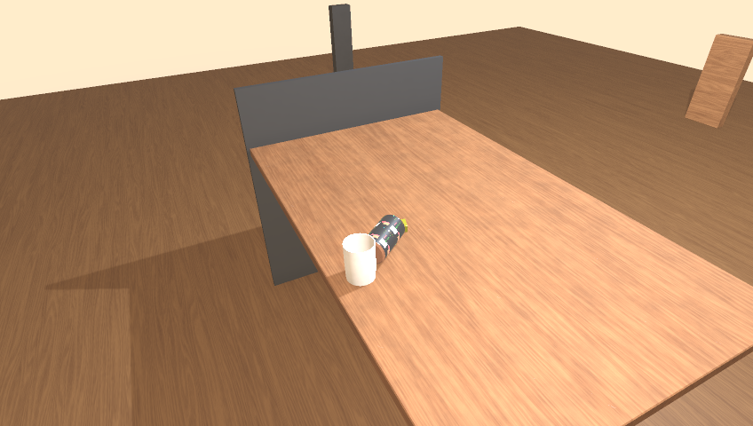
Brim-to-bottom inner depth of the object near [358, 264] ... 3.4 in
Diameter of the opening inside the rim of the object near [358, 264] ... 2.6 in
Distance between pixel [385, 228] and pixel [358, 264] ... 5.4 in
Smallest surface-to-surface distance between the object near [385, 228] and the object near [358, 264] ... 0.4 in
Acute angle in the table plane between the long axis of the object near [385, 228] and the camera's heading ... 27 deg
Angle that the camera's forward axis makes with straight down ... 57 deg
